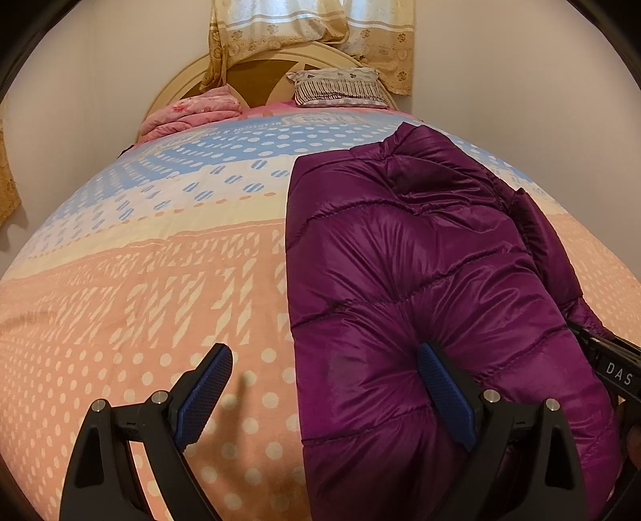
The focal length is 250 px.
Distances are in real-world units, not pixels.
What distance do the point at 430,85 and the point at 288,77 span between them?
3.475 ft

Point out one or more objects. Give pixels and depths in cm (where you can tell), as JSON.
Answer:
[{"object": "patterned pillow", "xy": [341, 88], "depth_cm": 114.9}, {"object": "headboard", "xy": [180, 80]}, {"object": "folded pink blanket", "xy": [188, 112], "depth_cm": 91.5}]

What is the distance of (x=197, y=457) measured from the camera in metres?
0.090

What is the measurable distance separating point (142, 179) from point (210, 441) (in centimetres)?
54.3

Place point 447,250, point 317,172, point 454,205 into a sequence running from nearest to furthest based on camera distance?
point 447,250 → point 454,205 → point 317,172

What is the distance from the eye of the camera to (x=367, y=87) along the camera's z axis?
1.183 metres

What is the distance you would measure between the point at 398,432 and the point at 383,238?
3.42 inches

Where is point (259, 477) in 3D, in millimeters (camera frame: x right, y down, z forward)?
(-31, 98, 87)

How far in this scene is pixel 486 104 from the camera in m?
1.167

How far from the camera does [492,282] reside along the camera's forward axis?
97 millimetres

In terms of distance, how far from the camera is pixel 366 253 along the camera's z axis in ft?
0.375

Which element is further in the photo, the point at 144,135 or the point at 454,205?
the point at 144,135

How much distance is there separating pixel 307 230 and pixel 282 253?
84 mm

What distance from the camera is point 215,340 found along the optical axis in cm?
14.7

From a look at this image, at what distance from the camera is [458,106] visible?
4.638 ft

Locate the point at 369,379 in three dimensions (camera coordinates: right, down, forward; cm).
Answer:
(1.8, 4.0, 8.9)

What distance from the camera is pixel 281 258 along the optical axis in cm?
20.7

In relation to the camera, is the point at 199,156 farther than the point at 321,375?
Yes
